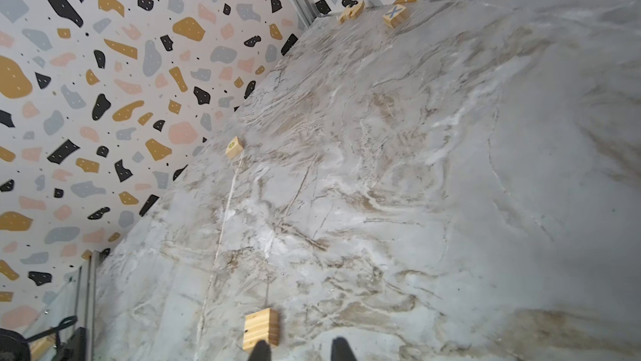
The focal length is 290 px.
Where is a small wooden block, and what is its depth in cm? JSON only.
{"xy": [262, 322], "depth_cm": 27.2}
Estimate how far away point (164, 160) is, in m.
0.674
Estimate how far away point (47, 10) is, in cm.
50.5
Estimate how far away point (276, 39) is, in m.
0.716
